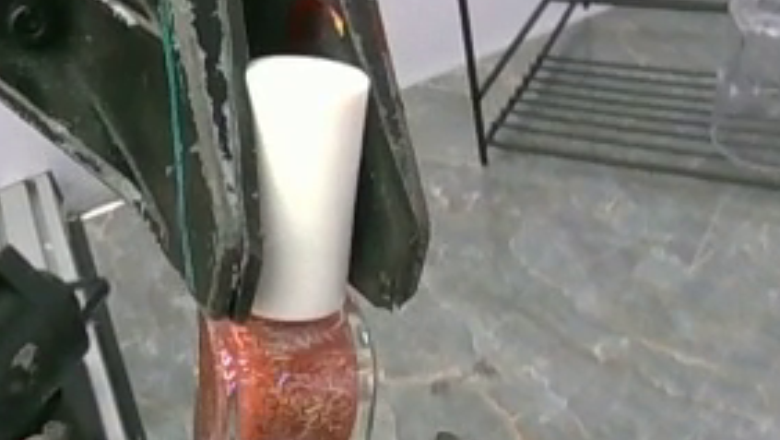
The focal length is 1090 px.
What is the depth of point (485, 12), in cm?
84.1
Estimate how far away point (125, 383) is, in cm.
64.2
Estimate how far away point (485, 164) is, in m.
0.704
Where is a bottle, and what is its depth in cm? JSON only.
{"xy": [283, 399], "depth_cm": 12.7}
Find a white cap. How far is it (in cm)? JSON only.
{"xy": [308, 101], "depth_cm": 12.6}
